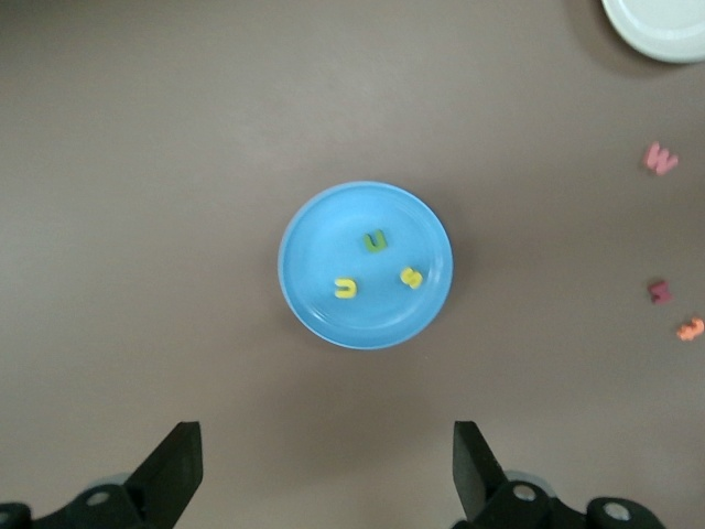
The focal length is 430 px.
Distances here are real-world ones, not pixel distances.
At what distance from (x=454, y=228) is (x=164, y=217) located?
0.339 m

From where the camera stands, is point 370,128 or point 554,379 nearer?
point 370,128

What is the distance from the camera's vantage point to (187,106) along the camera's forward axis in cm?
46.6

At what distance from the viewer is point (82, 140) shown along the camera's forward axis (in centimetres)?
47.5

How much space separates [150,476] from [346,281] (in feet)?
1.304

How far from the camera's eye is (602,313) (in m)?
0.526

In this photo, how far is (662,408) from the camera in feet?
1.835

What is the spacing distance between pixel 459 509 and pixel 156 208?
56.8 centimetres

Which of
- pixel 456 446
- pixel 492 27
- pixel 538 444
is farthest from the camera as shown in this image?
pixel 538 444

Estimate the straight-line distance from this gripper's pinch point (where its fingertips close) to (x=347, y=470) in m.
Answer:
0.470

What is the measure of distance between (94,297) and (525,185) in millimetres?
534

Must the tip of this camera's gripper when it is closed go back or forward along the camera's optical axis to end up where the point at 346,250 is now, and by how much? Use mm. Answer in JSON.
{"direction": "forward", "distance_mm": 338}

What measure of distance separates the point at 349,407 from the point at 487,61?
44.3cm

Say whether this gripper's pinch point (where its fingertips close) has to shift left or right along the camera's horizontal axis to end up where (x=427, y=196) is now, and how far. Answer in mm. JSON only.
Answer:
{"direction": "right", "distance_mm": 93}

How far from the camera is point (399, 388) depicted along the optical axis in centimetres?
55.2

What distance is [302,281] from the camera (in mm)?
506

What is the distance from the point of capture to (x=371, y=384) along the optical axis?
55.1 cm

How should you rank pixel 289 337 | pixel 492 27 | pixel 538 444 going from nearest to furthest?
pixel 492 27, pixel 289 337, pixel 538 444

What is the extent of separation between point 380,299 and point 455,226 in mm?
123

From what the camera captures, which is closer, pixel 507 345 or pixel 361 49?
pixel 361 49

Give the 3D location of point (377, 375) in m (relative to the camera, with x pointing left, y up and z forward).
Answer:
(-0.027, -0.136, 0.547)

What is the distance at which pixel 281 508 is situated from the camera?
23.60 inches

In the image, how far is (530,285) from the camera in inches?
20.39

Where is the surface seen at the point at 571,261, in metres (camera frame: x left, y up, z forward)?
(-0.258, 0.009, 0.510)

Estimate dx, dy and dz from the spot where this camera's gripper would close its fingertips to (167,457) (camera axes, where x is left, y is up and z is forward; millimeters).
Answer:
(45, 7, -41)

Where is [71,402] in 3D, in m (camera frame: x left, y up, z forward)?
(0.376, -0.176, 0.558)
